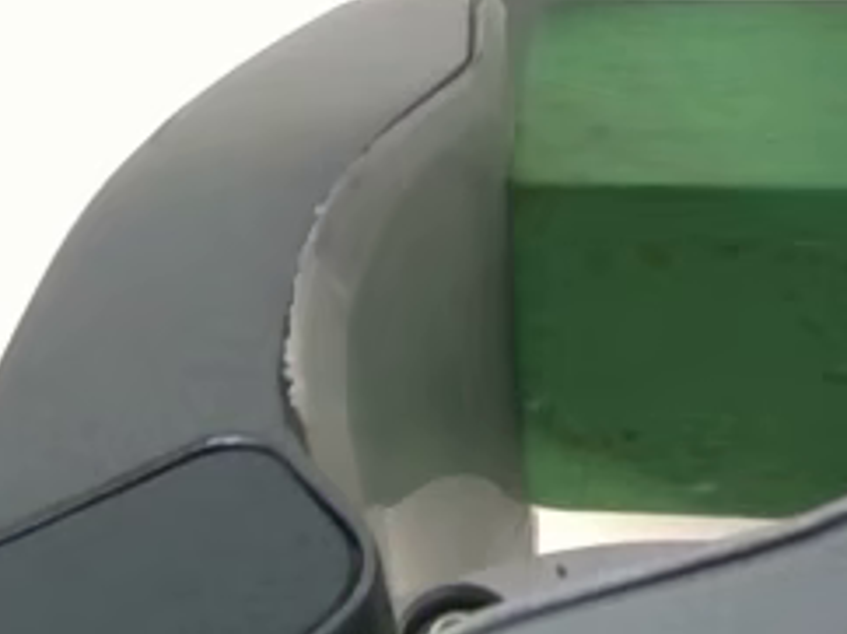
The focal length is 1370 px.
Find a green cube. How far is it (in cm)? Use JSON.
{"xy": [726, 257], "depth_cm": 11.2}
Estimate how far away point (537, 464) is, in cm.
12.2
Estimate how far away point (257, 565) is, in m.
0.068
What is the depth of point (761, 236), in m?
0.112
